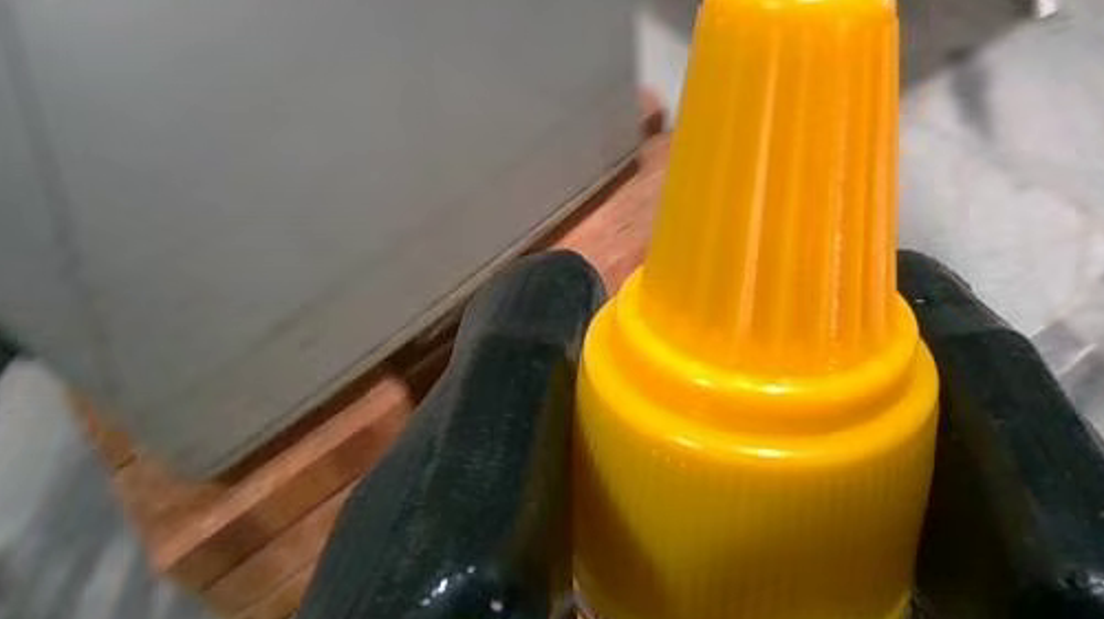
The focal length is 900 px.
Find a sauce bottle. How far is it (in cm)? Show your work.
Location: (759, 366)
Endpoints: (580, 370), (935, 380)
Apparent size = √((935 − 580)² + (380 − 370)²) = 355 px
Actual size ≈ 2.7 cm
Depth = focal length × actual size / apparent size = 900 × 2.7 / 355 = 6.8 cm
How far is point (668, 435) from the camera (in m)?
0.063
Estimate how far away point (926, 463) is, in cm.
6.9
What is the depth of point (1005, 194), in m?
1.042
